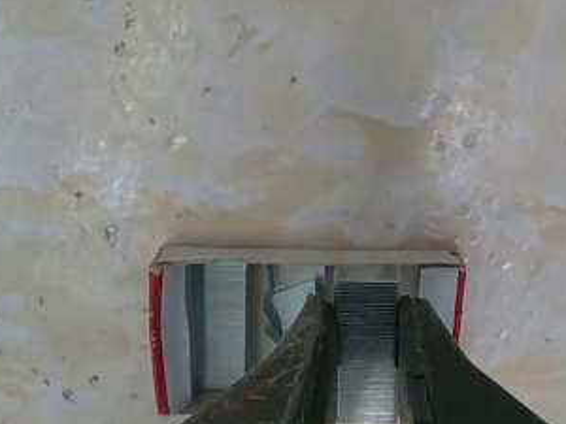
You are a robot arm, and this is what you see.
Question: please estimate depth for the spot at x=140, y=31
Report lengths in cm. No need to be exact. Just the number.
Answer: 16

Question: Given 40 centimetres, is the spot at x=227, y=370 nearer the camera than that?
Answer: Yes

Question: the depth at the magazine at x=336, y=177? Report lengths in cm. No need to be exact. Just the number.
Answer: Magazine not found

Question: Is the open red-and-white box at x=178, y=338 out past 7 centimetres from the camera?
Answer: Yes

